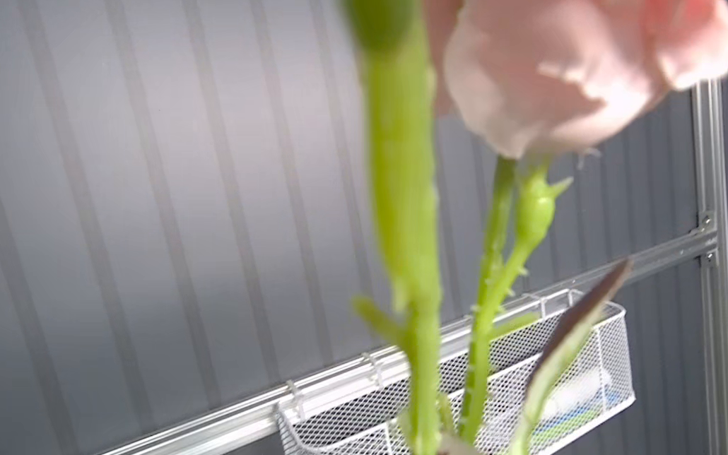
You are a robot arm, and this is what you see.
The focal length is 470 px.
**Camera-to-point at 624,241 range (m)?**
0.683

**Tell me the distance from the viewpoint to the point at 122,79. (Unit: m)**
0.421

**Estimate how far the point at 308,271 lies from the point at 131,244 in the physical scene. (Unit: m)**
0.152

**Please compare the point at 620,199 and the point at 308,271 and say which is nearer to the camera.**
point at 308,271

